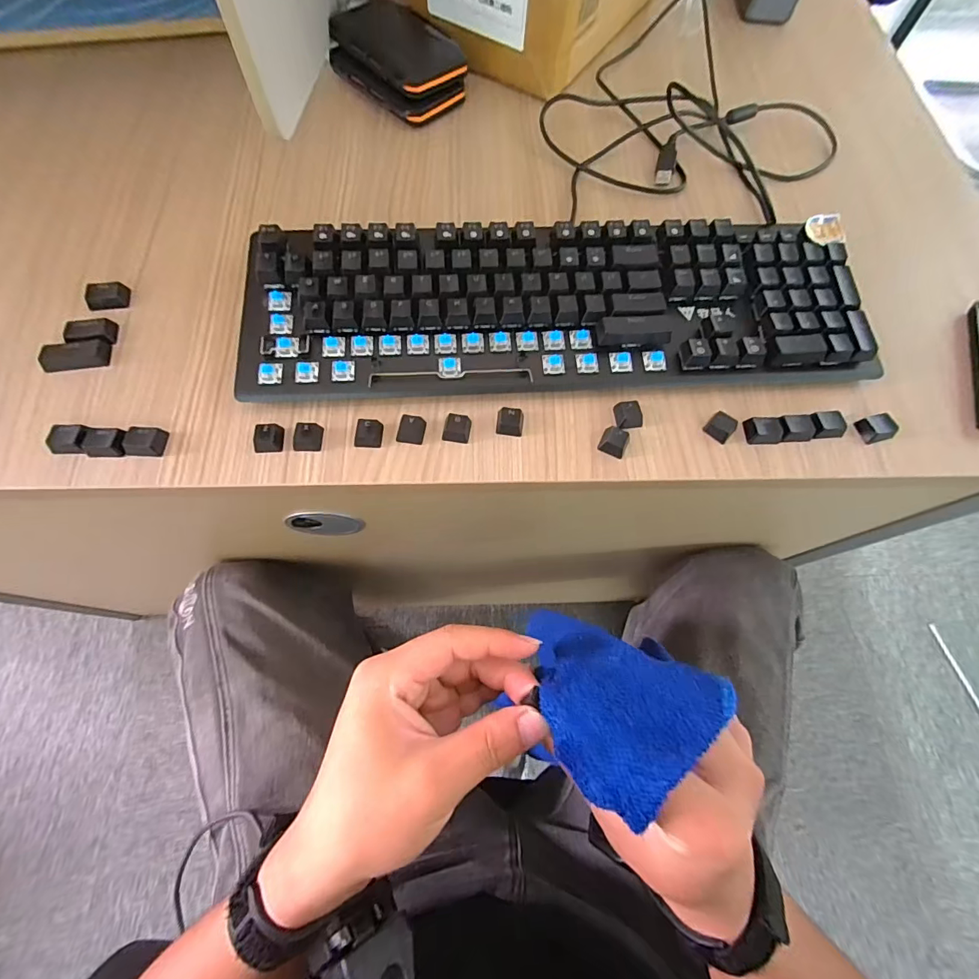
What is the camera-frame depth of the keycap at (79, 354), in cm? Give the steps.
Opposite edges: (38, 360), (111, 352)
True size across the line of sight ≈ 5.1 cm
Size in pixels = √((111 − 38)² + (360 − 352)²) = 73 px
Focal length ≈ 460 px
Depth = focal length × true size / size in pixels = 460 × 5.1 / 73 = 32.1 cm
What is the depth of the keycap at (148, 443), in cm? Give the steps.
Opposite edges: (121, 441), (167, 443)
True size across the line of sight ≈ 3.0 cm
Size in pixels = √((167 − 121)² + (443 − 441)²) = 46 px
Depth = focal length × true size / size in pixels = 460 × 3.0 / 46 = 30.0 cm
